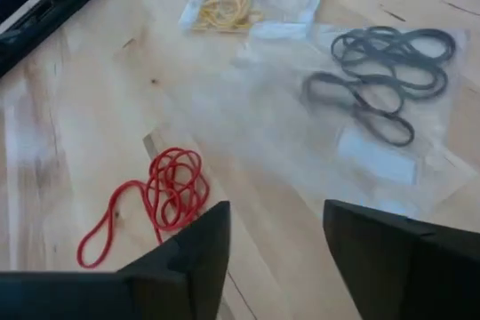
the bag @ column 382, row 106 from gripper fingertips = 13.0 cm
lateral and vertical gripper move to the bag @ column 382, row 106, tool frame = 8.0 cm to the right, 2.2 cm up
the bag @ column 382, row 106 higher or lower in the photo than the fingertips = higher
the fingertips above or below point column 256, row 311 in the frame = above
